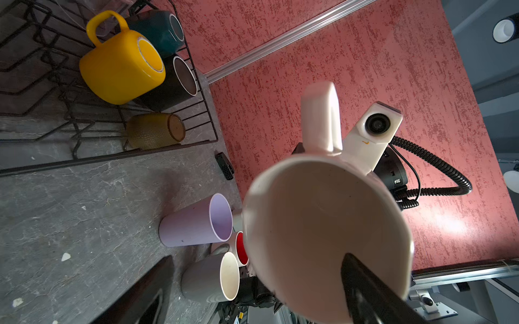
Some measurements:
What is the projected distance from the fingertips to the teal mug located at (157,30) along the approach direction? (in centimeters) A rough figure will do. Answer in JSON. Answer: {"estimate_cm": 36}
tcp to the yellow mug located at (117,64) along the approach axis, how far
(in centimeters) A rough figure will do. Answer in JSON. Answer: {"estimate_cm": 25}
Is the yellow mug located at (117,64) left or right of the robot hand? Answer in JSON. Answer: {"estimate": "left"}
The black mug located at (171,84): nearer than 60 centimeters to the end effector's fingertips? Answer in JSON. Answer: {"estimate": true}
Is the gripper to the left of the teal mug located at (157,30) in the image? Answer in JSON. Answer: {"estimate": false}
